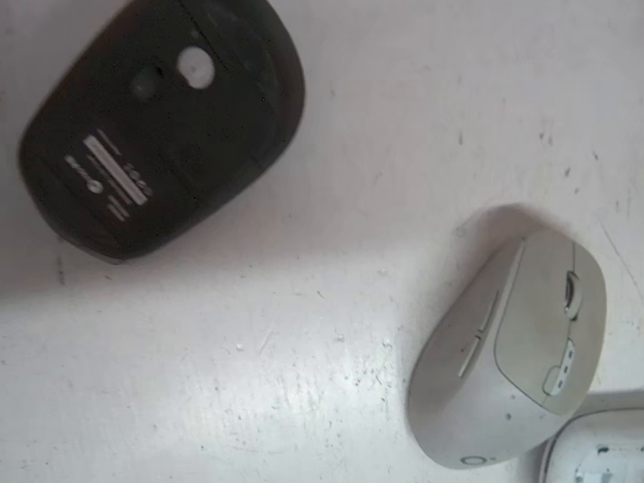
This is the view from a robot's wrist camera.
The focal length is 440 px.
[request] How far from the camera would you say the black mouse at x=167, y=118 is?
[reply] Roughly 0.136 m from the viewpoint.
